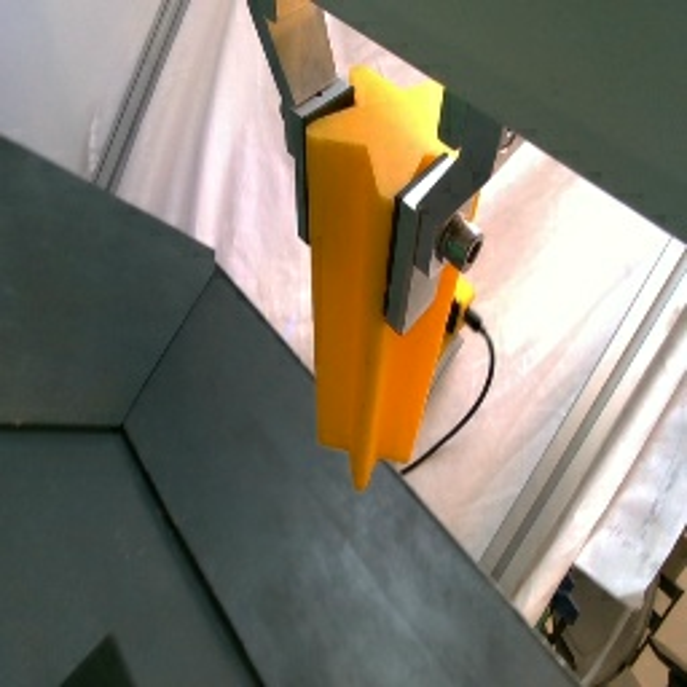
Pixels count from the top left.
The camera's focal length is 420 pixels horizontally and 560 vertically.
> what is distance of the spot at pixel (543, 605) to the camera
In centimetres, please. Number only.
44
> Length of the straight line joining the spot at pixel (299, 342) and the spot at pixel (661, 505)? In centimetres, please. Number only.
46
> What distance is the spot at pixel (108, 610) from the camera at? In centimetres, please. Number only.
33
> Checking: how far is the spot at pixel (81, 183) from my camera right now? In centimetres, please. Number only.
46
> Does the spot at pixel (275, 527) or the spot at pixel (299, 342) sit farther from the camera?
spot at pixel (299, 342)
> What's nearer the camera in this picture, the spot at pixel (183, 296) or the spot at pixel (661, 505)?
spot at pixel (661, 505)
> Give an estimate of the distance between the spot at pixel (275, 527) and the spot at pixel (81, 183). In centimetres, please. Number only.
35
